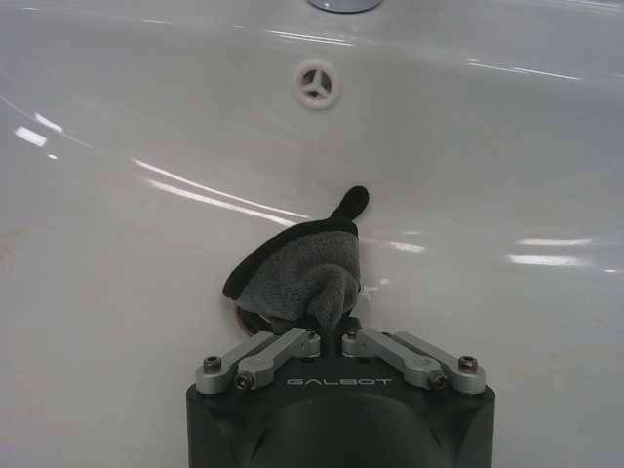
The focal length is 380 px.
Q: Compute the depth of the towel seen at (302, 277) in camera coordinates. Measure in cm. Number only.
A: 19.1
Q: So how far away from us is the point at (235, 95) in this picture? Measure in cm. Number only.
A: 23.7
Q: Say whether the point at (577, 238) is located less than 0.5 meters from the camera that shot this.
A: Yes
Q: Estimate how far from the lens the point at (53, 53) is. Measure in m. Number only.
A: 0.255
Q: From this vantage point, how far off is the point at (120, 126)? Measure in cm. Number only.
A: 26.8
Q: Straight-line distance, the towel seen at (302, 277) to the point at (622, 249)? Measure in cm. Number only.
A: 17.3
